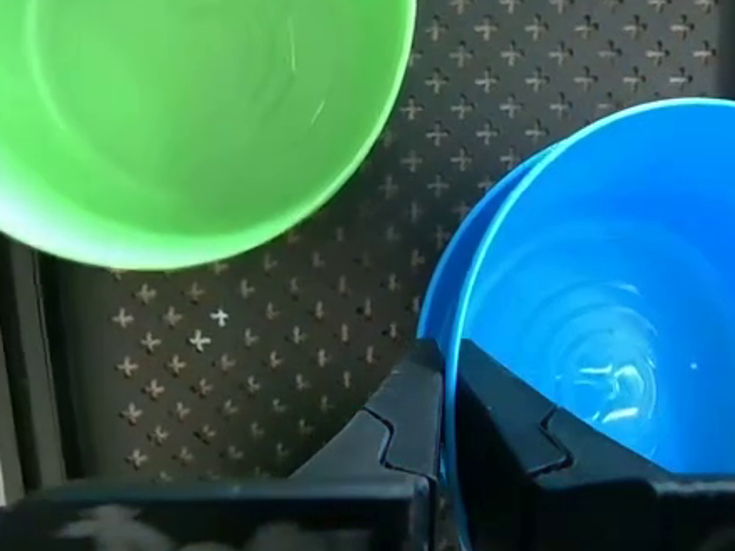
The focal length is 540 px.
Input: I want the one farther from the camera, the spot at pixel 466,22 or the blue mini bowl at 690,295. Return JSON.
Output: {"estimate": "spot at pixel 466,22"}
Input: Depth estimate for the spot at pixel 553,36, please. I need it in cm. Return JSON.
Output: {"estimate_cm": 17.0}
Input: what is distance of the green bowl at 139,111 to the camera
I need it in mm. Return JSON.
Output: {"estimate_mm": 164}
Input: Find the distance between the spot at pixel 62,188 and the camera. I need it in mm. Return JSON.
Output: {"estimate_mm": 143}
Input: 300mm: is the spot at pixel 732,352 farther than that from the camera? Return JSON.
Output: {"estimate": false}
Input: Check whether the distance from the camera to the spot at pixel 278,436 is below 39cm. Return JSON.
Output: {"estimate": true}
